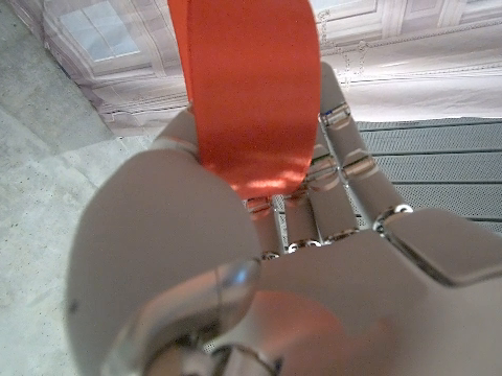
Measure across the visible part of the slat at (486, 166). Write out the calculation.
Physical size ≈ 14.7 cm
Edges: (486, 152), (486, 181)
Apparent size = 181 - 152 = 29 px
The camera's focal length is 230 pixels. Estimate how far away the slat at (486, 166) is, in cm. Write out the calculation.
Depth = focal length · physical size / apparent size = 230 · 14.7 / 29 = 116.6 cm
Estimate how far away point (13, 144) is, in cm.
63.9
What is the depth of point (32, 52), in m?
0.678
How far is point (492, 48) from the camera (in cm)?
43.4
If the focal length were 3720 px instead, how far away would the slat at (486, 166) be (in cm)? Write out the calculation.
Depth = focal length · physical size / apparent size = 3720 · 14.7 / 29 = 1885.7 cm
